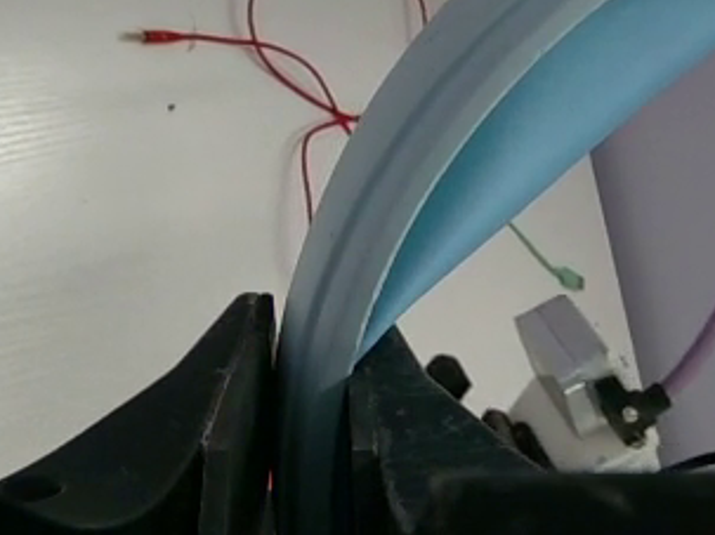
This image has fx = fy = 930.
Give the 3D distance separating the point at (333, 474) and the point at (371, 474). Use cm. ~4 cm.
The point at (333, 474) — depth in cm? ~12 cm.
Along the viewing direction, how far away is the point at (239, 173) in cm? ~56 cm.
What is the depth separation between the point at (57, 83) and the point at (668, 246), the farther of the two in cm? ~39 cm.
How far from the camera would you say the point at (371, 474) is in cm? ~8 cm.
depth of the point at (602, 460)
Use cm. ~35 cm.
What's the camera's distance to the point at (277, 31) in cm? ~59 cm.
